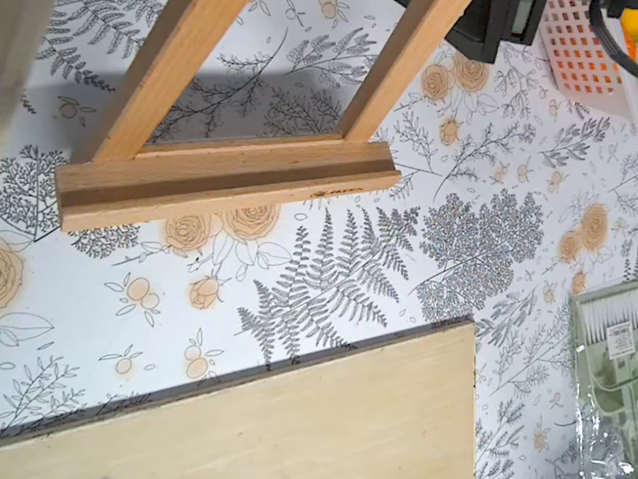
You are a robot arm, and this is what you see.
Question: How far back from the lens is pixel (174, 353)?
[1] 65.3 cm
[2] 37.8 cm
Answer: [2]

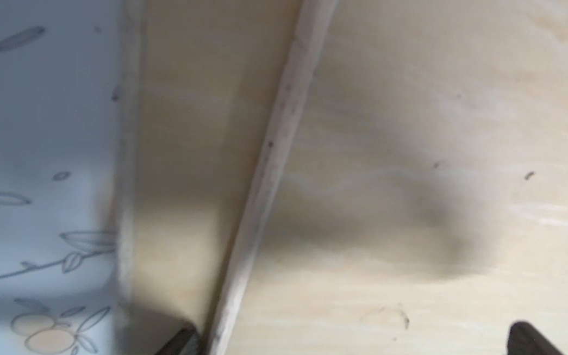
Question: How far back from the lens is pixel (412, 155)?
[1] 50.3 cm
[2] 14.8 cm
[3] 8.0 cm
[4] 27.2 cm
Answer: [3]

